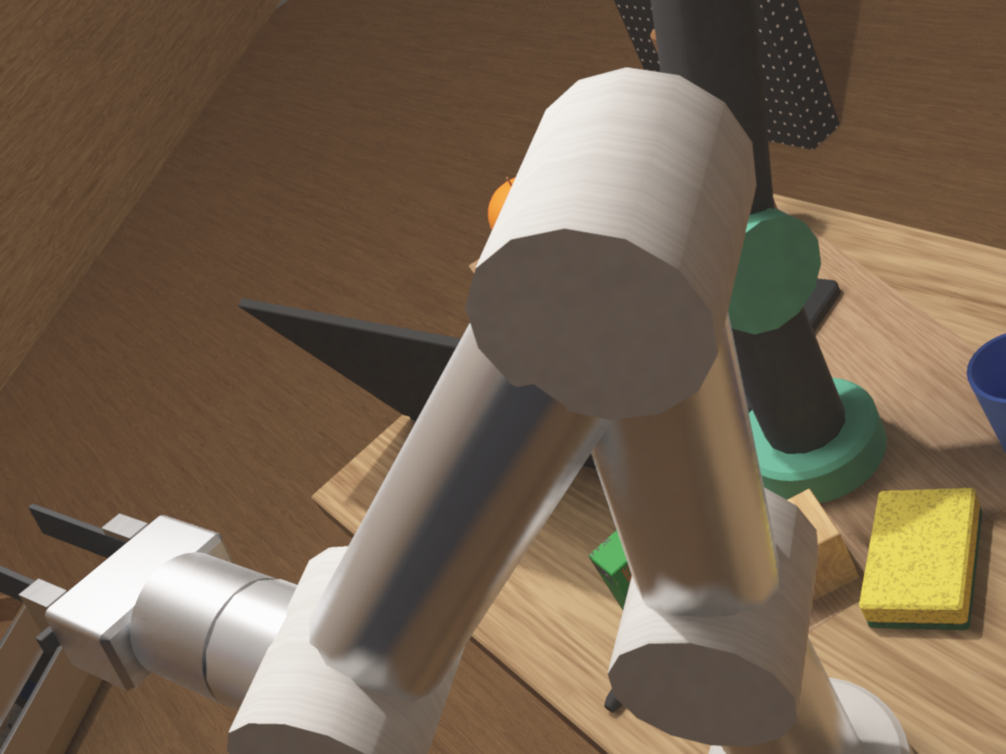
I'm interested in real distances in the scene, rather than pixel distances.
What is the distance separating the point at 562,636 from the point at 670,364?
0.507 meters

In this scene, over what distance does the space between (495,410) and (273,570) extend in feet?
7.077

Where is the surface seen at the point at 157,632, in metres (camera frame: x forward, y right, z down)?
(0.640, -0.180, 0.133)

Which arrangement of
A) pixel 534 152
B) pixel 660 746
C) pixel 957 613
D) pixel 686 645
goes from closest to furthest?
pixel 534 152 → pixel 686 645 → pixel 957 613 → pixel 660 746

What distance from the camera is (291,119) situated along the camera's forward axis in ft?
14.407

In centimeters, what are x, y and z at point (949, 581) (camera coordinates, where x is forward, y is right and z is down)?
(76.2, 27.7, 12.7)

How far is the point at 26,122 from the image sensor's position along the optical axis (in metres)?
4.085

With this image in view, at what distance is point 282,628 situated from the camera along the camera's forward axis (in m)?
0.596

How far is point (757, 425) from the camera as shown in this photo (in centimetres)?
92.1

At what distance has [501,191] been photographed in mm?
1283

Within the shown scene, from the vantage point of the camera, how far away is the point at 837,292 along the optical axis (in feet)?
3.394

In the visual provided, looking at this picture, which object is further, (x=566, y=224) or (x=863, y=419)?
(x=863, y=419)

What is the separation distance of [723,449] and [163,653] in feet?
1.049

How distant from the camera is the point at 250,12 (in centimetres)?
530.0

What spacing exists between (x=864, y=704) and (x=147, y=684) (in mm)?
2019

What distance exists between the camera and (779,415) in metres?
0.859

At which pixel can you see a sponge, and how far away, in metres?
[922, 560], 0.782 metres

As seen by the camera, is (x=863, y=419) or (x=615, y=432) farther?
(x=863, y=419)
